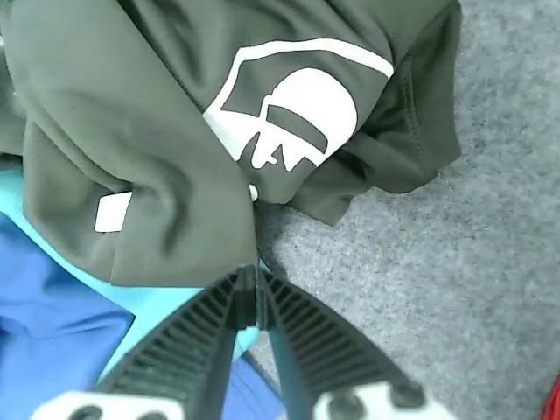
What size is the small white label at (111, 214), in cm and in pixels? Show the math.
Real size ≈ 1.4 cm
Opposite edges: (107, 232), (116, 194)
Apparent size = sqrt((116 - 107)^2 + (232 - 194)^2) = 39 px
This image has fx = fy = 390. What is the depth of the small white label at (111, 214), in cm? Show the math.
Depth = focal length * real size / apparent size = 390 * 1.4 / 39 = 14.0 cm
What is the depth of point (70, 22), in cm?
12.3
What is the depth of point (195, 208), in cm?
15.0
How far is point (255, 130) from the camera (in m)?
0.152
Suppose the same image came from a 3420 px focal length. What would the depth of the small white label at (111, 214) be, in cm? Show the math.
Depth = focal length * real size / apparent size = 3420 * 1.4 / 39 = 122.8 cm
